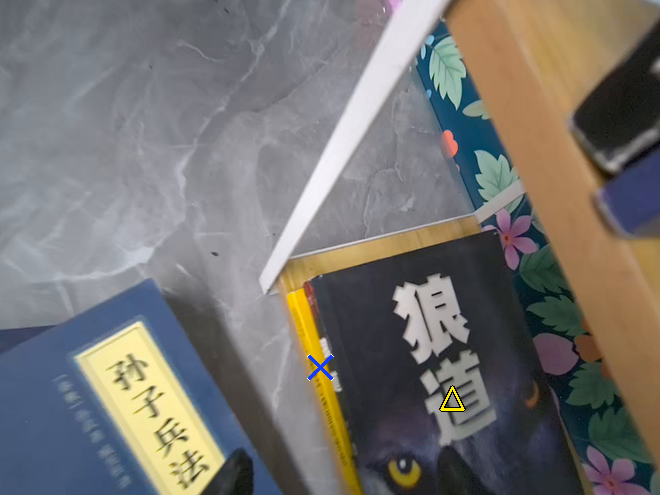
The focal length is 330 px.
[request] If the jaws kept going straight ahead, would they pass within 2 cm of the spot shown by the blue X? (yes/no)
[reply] no
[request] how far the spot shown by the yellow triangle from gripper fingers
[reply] approx. 13.6 cm
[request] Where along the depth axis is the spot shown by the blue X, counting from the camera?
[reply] approx. 19.6 cm
